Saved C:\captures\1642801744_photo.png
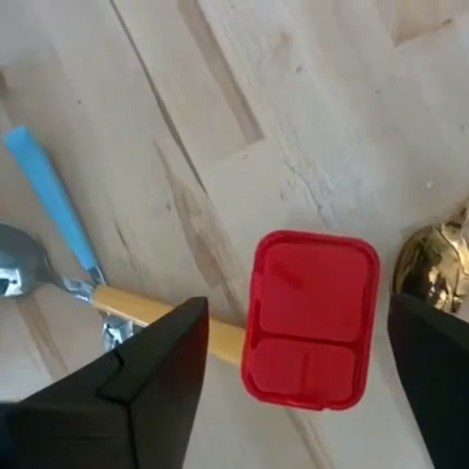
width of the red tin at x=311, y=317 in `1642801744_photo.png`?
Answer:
Around 4.7 centimetres
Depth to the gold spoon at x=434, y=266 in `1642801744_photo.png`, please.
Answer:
Around 21.2 centimetres
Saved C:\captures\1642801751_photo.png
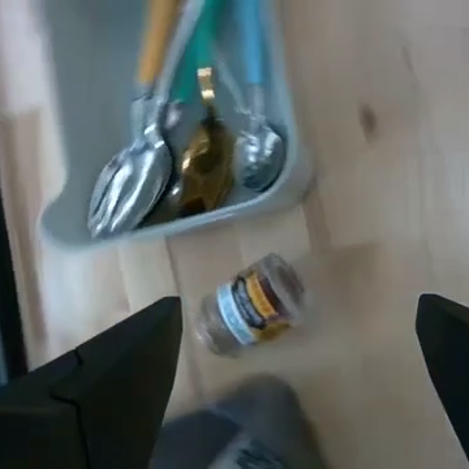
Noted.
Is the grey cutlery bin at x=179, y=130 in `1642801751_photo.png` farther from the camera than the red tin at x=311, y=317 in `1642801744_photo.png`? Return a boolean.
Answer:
True
